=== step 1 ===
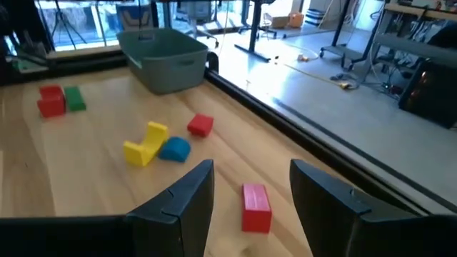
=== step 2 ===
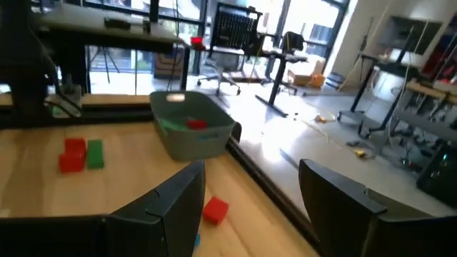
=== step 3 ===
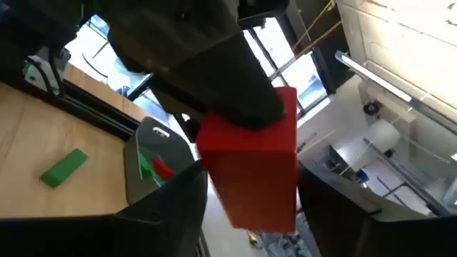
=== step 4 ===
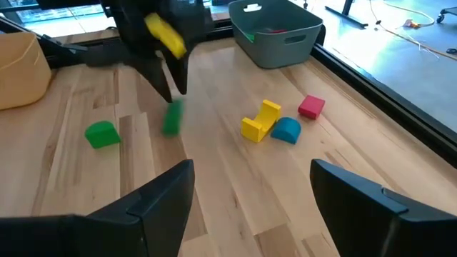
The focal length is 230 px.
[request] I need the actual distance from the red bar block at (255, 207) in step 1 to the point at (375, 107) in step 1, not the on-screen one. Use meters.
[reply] 2.55 meters
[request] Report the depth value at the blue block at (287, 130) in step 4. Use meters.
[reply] 0.32 meters
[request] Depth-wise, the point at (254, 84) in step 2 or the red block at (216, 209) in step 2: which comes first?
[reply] the red block at (216, 209) in step 2
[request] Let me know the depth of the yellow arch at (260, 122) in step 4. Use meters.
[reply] 0.35 meters
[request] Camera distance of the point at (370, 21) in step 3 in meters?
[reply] 2.69 meters
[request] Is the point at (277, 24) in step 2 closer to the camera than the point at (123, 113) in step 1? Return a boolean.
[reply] false
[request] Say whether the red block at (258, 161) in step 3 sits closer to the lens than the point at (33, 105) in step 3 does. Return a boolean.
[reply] true
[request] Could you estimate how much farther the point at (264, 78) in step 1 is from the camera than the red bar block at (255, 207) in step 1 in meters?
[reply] 2.39 meters
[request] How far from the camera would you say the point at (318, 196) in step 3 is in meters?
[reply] 0.08 meters
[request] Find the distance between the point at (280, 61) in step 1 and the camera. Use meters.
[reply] 3.12 meters
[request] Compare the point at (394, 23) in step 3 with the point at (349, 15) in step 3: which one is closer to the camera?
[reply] the point at (394, 23) in step 3
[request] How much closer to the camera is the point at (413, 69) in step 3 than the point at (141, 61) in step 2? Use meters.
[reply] 0.57 meters
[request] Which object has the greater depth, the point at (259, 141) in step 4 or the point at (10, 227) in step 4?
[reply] the point at (259, 141) in step 4
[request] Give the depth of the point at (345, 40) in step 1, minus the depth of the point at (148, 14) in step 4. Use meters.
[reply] 3.24 meters
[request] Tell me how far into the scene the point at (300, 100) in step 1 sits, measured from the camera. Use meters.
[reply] 2.30 meters
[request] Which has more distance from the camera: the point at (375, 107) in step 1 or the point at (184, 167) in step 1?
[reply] the point at (375, 107) in step 1
